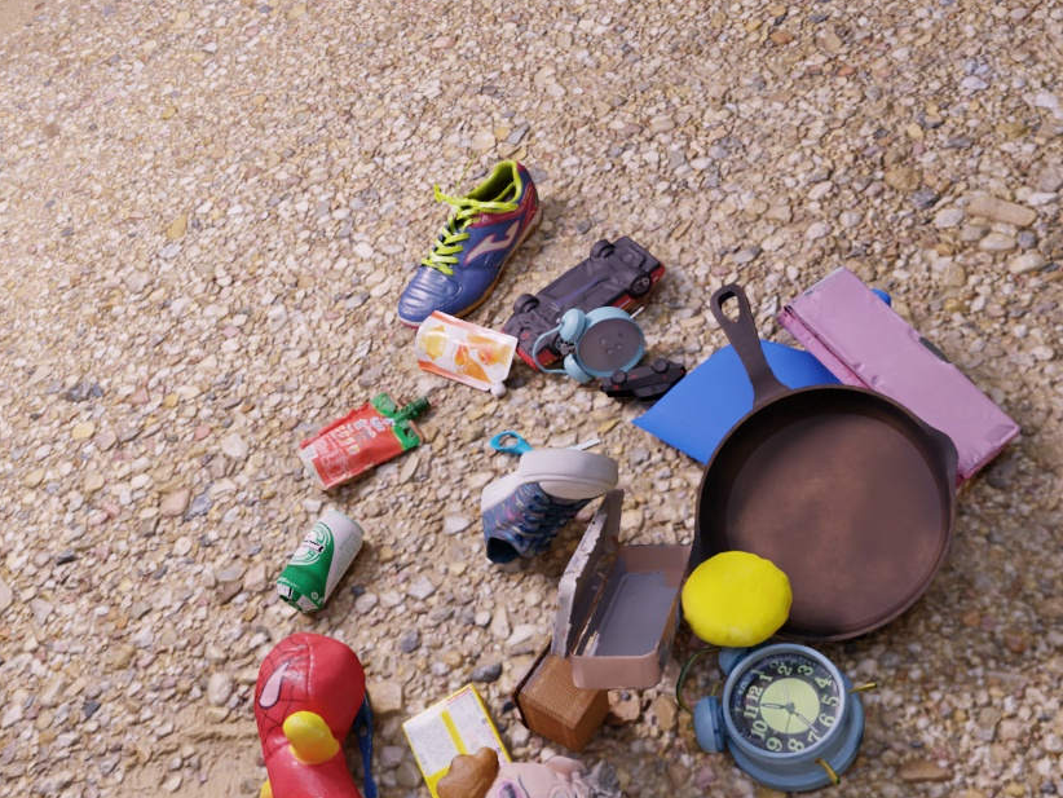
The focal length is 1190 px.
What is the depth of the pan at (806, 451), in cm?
107.0
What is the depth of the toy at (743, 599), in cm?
100.6
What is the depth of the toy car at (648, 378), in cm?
123.6
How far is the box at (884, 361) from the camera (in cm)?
110.2
